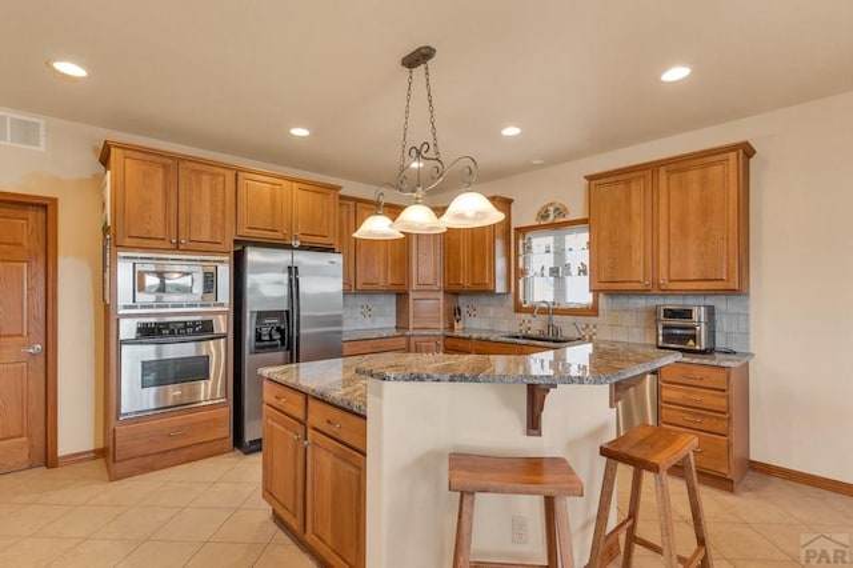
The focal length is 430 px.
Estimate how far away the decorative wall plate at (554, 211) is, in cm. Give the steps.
Endpoints: (535, 217), (568, 209)
True size ~ 35.6 cm
Size in pixels = sqrt((568 - 535)**2 + (217 - 209)**2) = 34 px
Distance = focal length * true size / size in pixels = 430 * 35.6 / 34 = 450.2 cm
